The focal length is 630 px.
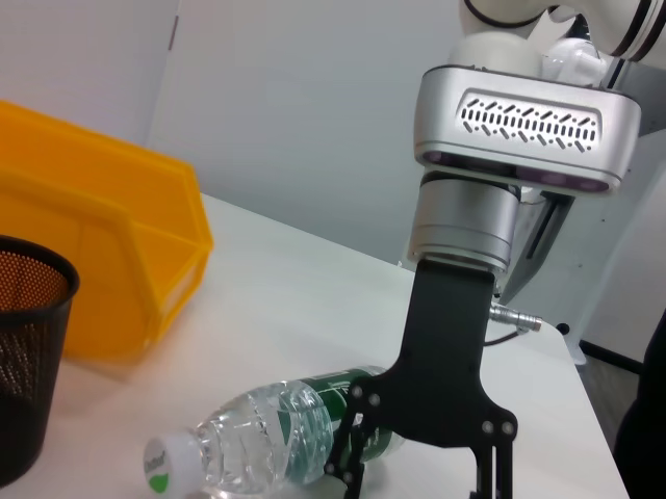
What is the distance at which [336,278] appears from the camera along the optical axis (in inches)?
27.96

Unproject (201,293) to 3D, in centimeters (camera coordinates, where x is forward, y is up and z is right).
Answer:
(57.2, -3.7, -11.2)

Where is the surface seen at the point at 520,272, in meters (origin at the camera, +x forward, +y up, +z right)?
(1.956, -0.064, 0.598)

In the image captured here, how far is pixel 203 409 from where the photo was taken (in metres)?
0.42

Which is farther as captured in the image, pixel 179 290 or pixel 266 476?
pixel 179 290

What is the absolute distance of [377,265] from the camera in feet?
2.59

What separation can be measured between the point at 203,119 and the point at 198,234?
14.39 inches

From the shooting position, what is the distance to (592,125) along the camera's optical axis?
0.27m

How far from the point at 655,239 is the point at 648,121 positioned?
96.8cm

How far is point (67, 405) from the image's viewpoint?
0.39 meters

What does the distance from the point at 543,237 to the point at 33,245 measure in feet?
5.80

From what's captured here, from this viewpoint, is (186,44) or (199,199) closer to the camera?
(199,199)

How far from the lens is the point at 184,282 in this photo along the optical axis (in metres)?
0.47

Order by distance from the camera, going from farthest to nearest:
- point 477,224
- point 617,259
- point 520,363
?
point 617,259 > point 520,363 > point 477,224

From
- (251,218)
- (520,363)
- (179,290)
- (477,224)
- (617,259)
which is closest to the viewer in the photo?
(477,224)

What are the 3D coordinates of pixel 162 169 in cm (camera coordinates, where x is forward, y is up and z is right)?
(49.2, 6.4, -12.6)

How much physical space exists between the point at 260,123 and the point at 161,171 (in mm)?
360

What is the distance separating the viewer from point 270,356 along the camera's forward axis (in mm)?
513

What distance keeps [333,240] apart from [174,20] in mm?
350

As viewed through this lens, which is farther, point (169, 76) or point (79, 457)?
point (169, 76)

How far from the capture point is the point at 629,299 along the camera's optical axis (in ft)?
8.78

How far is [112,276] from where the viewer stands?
1.297 ft

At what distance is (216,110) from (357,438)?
0.60 meters
